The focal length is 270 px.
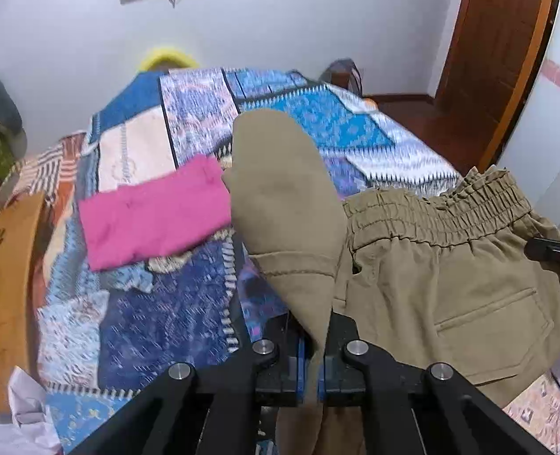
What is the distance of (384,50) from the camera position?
1498 millimetres

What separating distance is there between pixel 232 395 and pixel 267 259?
0.153 feet

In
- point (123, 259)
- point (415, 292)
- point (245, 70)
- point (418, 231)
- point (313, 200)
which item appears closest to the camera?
point (313, 200)

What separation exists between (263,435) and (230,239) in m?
0.219

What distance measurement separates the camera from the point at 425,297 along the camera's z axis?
141mm

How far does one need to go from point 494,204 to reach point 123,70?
147.9cm

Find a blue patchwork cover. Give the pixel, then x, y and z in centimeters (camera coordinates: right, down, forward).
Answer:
[168,330], at (-12.2, 10.9, 26.0)

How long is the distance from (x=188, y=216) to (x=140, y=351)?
20.9cm

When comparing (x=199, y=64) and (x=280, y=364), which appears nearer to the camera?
(x=280, y=364)

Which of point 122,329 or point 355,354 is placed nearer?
point 355,354

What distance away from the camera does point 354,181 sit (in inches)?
13.58

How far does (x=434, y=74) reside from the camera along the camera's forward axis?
1.786 metres

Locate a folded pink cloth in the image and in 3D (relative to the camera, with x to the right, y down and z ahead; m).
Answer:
[154,219], at (-0.194, -0.011, 0.389)

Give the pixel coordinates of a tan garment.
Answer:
[405, 287]

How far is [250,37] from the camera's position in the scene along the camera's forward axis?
46.16 inches

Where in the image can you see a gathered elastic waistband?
(433,210)

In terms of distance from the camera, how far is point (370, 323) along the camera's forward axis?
0.136 metres

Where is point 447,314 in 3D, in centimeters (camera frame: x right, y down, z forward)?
(10.1, 5.4, 13.6)

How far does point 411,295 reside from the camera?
14.4 centimetres

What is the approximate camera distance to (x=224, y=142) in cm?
46.8

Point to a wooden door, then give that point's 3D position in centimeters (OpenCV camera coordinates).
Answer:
(499, 51), at (149.9, -126.1, 112.3)

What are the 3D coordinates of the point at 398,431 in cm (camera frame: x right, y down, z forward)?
(2.3, 4.3, 4.1)
